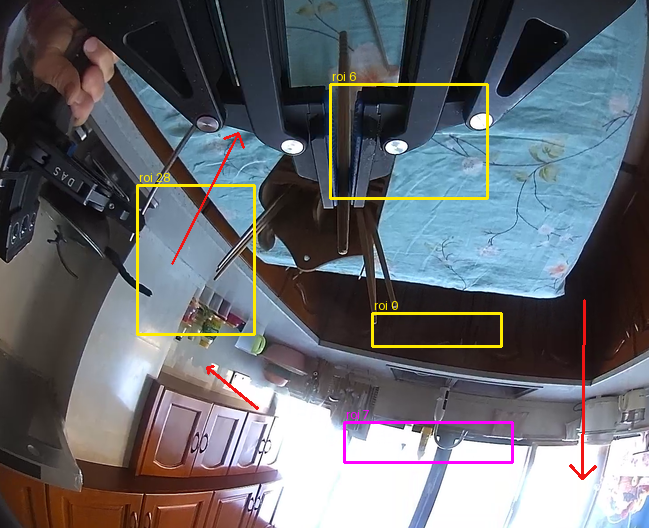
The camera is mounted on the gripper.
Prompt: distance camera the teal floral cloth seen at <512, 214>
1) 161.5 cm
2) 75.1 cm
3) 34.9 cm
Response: 3)

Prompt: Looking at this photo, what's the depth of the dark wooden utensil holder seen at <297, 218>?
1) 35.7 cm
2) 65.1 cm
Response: 1)

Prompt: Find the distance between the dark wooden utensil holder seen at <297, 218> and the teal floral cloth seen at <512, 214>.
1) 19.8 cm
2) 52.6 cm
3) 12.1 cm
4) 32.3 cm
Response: 4)

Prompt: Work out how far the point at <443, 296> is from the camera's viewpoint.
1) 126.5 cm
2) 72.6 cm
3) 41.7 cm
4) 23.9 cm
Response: 1)

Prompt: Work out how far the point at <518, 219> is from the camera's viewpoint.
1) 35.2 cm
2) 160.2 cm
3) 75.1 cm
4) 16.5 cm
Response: 1)

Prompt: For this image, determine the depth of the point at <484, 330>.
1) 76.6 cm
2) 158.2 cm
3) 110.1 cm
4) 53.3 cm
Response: 3)

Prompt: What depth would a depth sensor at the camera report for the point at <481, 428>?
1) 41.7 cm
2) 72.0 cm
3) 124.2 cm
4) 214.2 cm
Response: 3)

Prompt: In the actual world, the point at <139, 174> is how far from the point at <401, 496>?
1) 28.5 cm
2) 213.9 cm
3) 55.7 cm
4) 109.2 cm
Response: 2)

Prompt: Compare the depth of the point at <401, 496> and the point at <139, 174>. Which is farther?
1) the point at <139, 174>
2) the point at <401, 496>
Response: 2)

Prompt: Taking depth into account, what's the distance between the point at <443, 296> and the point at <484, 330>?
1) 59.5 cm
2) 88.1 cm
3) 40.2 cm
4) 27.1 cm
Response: 4)

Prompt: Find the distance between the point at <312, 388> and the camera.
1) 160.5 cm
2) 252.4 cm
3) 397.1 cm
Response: 1)

